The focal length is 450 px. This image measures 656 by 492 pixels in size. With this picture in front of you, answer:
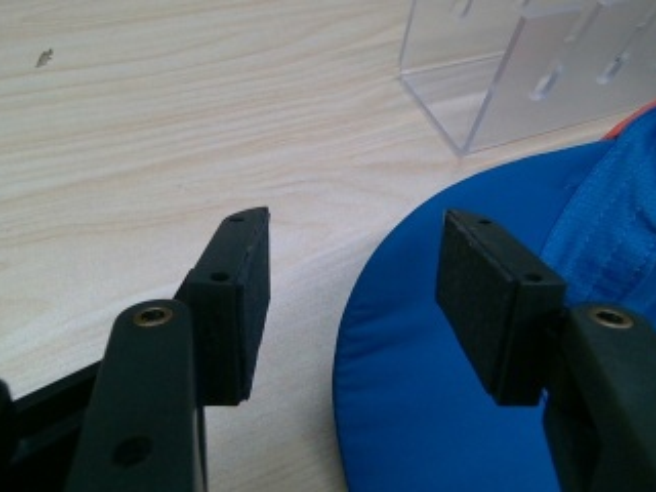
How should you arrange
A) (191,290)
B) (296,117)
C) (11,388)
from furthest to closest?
(296,117)
(11,388)
(191,290)

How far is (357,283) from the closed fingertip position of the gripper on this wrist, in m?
0.019

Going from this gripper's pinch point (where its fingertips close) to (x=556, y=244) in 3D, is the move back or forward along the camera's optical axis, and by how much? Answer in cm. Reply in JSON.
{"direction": "forward", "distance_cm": 3.8}

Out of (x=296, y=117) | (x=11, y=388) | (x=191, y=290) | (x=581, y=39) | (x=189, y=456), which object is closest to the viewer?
(x=189, y=456)

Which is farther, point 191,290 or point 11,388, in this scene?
point 11,388

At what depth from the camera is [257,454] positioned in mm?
132

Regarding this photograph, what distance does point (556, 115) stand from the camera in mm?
209

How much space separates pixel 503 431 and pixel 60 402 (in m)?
0.120

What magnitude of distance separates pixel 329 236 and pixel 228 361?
102mm

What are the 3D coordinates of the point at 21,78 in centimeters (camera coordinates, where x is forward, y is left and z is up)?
(21.3, 14.9, 8.1)

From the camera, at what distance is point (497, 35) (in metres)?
0.241

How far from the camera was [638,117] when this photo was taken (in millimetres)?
159

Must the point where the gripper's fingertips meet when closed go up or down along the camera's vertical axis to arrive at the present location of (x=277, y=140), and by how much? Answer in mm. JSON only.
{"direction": "up", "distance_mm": 50}

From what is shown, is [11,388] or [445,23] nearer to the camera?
[11,388]

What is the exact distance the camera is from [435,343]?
136 millimetres

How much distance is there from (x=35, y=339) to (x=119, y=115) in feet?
0.358

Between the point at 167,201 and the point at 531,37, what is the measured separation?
0.151 meters

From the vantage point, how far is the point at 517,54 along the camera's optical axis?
0.163 metres

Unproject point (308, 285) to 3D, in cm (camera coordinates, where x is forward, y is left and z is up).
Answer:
(16.4, 0.7, -1.5)

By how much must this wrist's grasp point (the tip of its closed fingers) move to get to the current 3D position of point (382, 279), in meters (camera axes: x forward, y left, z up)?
(0.018, -0.006, -0.008)

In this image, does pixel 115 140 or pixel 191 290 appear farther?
pixel 115 140

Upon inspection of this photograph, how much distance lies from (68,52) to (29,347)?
16.2cm

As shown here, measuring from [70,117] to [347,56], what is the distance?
143mm

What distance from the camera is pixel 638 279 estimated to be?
0.461ft

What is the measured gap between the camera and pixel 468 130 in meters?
0.217

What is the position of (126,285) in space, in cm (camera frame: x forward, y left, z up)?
(15.8, 7.2, -1.4)

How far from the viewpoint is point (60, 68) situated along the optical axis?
8.64 inches
